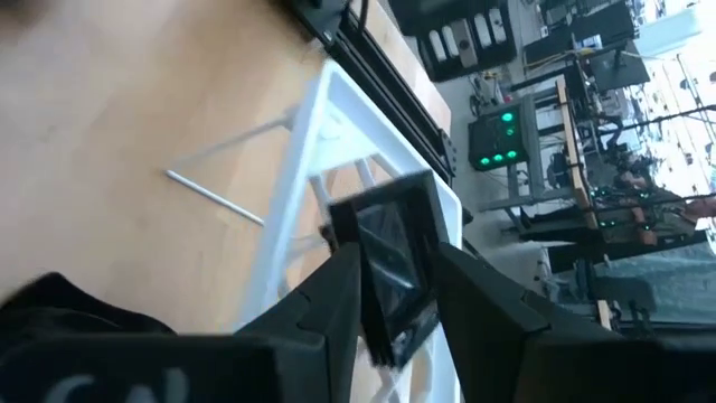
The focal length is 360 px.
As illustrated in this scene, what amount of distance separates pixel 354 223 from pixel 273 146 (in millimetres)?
218

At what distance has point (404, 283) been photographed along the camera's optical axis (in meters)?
0.143

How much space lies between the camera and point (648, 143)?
343.3 cm

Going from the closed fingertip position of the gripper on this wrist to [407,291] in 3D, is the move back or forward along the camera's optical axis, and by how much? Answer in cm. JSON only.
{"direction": "forward", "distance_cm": 3.4}

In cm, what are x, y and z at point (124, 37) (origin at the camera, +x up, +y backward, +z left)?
(10.8, -23.9, 15.4)

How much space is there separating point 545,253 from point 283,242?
189.56 inches

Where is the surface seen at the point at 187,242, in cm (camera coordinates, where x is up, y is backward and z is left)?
(-2.8, -24.8, 11.6)

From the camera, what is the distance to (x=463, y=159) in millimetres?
3121

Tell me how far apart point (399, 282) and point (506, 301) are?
75 mm

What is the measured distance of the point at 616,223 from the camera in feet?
11.513

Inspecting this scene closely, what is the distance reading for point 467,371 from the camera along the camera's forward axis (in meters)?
0.080

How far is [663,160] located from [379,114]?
4.331 m

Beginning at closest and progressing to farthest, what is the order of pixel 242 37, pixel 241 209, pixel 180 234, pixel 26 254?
pixel 26 254, pixel 180 234, pixel 241 209, pixel 242 37

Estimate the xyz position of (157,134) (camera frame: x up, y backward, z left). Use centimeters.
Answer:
(4.4, -24.4, 13.5)

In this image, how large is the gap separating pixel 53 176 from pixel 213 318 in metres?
0.128

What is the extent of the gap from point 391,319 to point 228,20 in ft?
0.963

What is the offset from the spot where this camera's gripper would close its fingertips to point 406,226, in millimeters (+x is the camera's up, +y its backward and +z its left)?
(8, -41, -10)

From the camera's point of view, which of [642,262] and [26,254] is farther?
[642,262]

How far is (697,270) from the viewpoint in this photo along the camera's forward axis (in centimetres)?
332.7

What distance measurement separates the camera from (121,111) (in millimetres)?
229

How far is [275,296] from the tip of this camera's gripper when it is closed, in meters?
0.038

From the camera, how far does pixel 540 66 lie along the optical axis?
375.1 cm

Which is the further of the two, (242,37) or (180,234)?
(242,37)

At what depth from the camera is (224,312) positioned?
0.259m

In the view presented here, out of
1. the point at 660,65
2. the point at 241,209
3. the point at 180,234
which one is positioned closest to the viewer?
the point at 180,234

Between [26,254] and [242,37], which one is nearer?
[26,254]

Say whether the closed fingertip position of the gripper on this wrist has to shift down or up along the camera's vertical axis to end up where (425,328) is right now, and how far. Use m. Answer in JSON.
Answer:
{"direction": "down", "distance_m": 0.032}
